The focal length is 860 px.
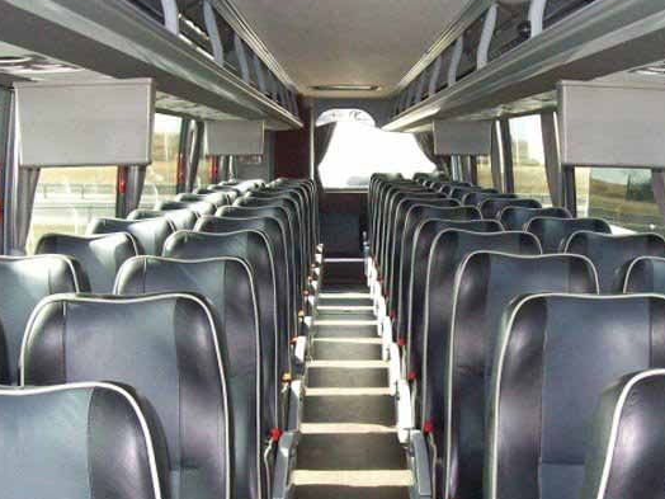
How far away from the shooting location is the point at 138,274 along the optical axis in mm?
3254

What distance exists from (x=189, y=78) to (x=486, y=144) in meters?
7.52

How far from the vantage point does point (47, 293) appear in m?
3.42

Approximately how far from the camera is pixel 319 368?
26.3ft

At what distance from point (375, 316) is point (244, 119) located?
3084mm

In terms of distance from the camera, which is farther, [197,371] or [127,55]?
[127,55]

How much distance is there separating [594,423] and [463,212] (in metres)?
5.00

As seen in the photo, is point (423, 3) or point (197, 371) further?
point (423, 3)

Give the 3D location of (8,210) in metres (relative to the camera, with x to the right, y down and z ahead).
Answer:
(-2.15, -0.26, 5.75)

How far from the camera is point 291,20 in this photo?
7532 millimetres

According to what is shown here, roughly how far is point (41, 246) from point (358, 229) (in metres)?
12.6

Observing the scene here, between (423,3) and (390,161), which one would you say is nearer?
(423,3)

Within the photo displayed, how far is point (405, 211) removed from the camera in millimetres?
6878

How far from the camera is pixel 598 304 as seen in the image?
2417 mm

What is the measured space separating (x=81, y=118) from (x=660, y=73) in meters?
2.86

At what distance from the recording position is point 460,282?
10.2ft

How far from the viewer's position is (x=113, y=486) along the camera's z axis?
1430 mm

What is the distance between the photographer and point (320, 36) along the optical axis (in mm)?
8417

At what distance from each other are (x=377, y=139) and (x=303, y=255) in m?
10.2

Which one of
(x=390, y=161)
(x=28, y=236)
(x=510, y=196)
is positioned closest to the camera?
(x=28, y=236)

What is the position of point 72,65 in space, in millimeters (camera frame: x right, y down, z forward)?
(-1146, -813, 3814)

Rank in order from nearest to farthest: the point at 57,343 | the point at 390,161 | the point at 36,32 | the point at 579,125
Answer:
the point at 57,343 → the point at 36,32 → the point at 579,125 → the point at 390,161

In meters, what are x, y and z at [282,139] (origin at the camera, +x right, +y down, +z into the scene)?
(-1.05, -2.32, 18.06)
